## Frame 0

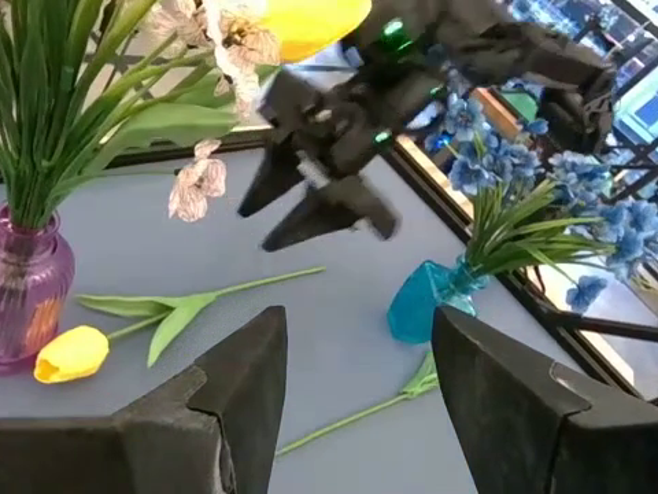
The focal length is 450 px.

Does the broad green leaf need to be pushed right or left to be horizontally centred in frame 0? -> right
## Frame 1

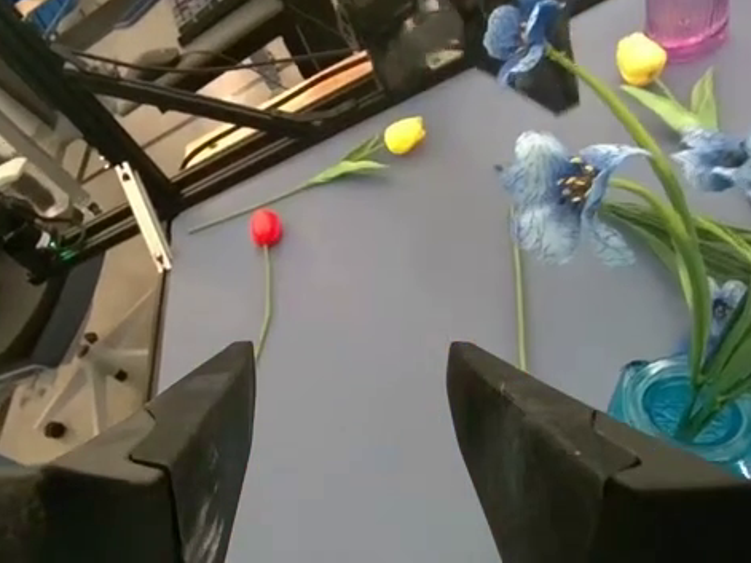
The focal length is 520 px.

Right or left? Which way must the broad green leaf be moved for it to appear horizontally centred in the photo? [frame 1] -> left
